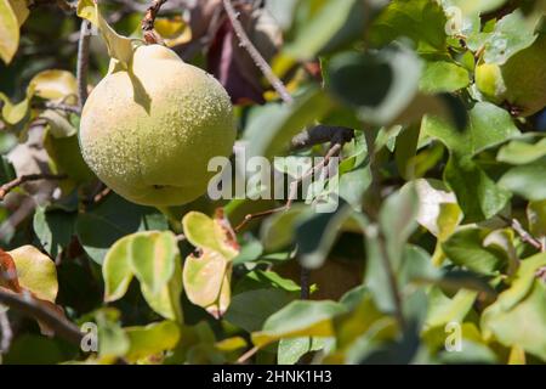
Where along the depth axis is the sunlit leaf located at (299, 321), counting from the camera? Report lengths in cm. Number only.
69.5
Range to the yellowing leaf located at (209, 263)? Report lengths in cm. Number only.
77.8
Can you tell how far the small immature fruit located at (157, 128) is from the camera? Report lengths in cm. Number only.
80.9
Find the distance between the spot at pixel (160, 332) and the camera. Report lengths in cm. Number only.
70.3
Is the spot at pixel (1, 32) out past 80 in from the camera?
No
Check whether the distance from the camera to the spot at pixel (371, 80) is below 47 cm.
No
